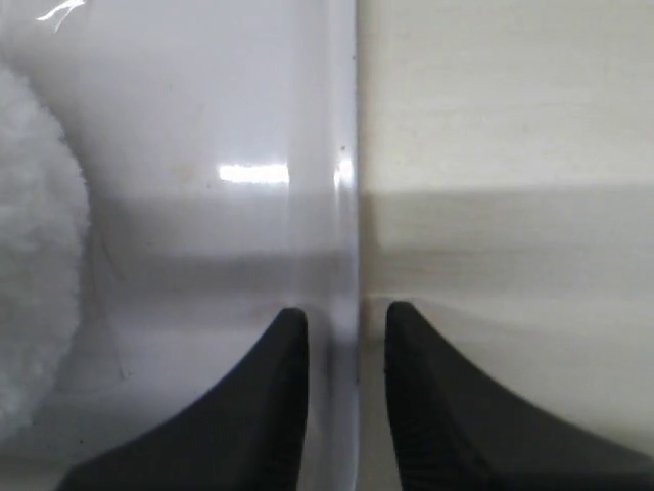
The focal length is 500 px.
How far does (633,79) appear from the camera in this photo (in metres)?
0.118

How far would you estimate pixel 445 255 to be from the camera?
0.128 m

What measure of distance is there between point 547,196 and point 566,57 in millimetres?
33

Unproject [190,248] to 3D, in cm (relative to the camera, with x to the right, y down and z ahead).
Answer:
(-3.6, 0.6, 13.4)

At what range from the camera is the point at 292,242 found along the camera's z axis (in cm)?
13.0

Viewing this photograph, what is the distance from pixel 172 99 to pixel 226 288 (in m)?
0.052

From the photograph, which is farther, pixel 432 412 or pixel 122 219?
pixel 122 219

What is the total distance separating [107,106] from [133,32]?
21mm

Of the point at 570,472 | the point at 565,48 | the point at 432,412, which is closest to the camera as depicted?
the point at 570,472

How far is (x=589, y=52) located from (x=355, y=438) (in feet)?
0.362

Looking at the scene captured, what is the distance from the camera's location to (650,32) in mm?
117

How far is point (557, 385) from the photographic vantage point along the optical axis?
4.86 inches

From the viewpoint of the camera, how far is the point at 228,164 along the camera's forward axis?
5.20 inches

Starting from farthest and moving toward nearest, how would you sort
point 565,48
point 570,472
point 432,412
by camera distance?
1. point 565,48
2. point 432,412
3. point 570,472

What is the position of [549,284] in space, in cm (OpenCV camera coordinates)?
(5.4, 1.4, 12.3)

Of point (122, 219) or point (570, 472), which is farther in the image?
point (122, 219)

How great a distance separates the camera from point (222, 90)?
0.433 feet

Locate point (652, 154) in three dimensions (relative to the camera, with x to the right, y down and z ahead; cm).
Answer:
(7.5, -1.6, 11.7)

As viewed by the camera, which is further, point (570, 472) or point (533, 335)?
point (533, 335)

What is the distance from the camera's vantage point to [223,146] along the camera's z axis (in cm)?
13.2

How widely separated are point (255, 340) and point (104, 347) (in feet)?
0.143

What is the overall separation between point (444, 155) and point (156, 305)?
0.086m

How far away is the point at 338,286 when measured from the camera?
12.8 cm
